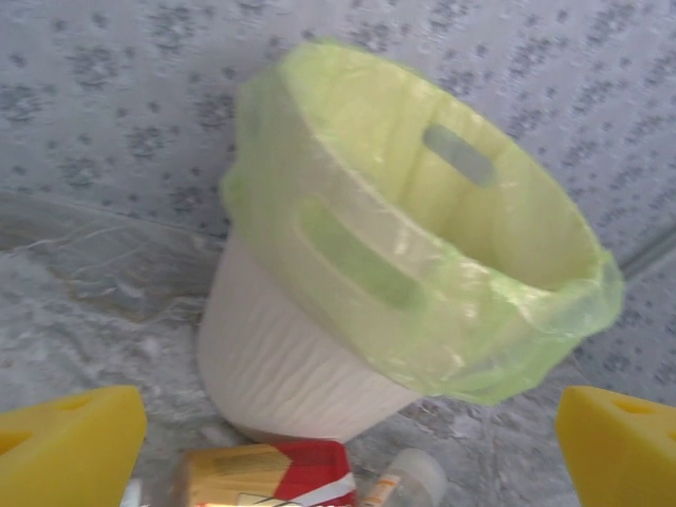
Operator: Estimate depth: the point at (583, 16). A rough figure will do. Use a full sentence.
Robot: The distance between the camera and the point at (583, 16) comes out to 43cm.
Operator: Not the pixel distance, the real one: how far is the point at (248, 27) from the point at (337, 147)? A rough figure will do. Use a full sentence.
Robot: The distance from the point at (248, 27) to the point at (337, 147) is 25cm.
Operator: What's the additional depth of the point at (288, 236) compared with the point at (337, 147)? A rough figure will do. Use a full sentence.
Robot: The front-to-back separation from the point at (337, 147) back to the point at (288, 236) is 4cm.
Operator: In three-dimensional space, how far apart are the point at (32, 211) and the point at (288, 236)? A rough figure will do. Use a full sentence.
Robot: The distance from the point at (32, 211) to the point at (288, 236) is 36cm.
Operator: Give me the depth of the point at (248, 27). A rough figure will do. Use a full sentence.
Robot: From the viewpoint of this photo, the point at (248, 27) is 39cm away.
Operator: how much further is the point at (32, 211) than the point at (242, 174) from the cam
A rough figure will do. Use a full sentence.
Robot: The camera's distance to the point at (32, 211) is greater than its distance to the point at (242, 174) by 14cm.
